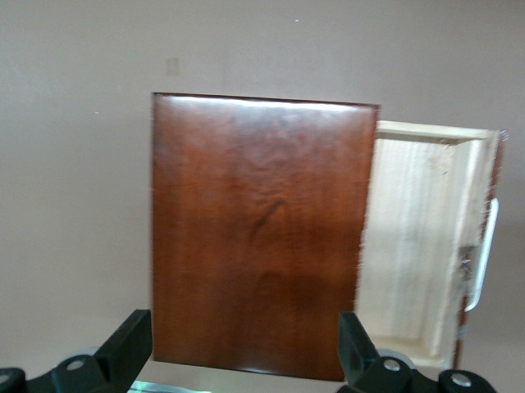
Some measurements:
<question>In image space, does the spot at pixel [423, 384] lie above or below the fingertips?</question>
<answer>below</answer>
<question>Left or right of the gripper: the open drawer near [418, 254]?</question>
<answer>right</answer>
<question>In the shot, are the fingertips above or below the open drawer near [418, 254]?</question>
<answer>below</answer>
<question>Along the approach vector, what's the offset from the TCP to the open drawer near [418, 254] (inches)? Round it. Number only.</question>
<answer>11</answer>
